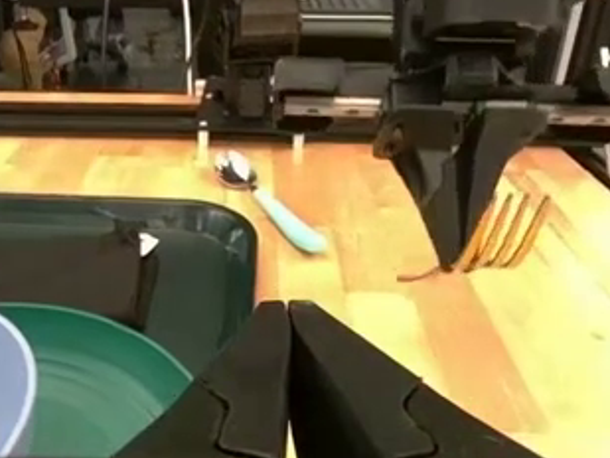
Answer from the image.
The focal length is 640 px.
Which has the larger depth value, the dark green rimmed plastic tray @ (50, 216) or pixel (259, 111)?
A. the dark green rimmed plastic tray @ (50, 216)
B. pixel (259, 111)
B. pixel (259, 111)

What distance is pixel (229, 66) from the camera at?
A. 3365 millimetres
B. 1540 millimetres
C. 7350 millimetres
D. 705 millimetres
D. 705 millimetres

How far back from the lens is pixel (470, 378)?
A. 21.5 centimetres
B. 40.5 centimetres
B. 40.5 centimetres

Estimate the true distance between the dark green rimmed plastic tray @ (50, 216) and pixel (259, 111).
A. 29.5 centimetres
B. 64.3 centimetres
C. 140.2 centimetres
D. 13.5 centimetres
A. 29.5 centimetres

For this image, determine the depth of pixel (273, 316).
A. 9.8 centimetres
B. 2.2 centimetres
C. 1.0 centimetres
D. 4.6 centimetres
A. 9.8 centimetres

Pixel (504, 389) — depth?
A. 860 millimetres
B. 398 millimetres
B. 398 millimetres

